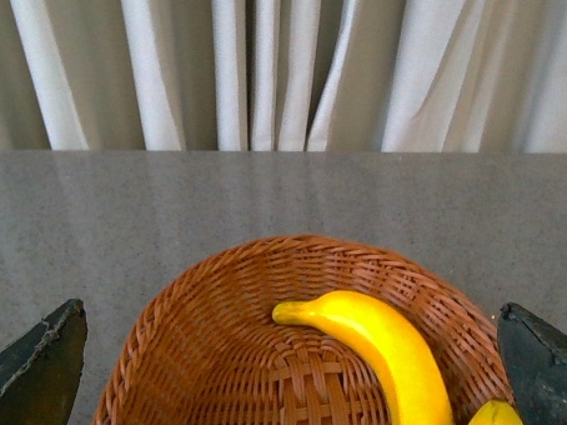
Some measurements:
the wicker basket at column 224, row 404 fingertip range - 265 mm
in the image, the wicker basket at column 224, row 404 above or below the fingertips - below
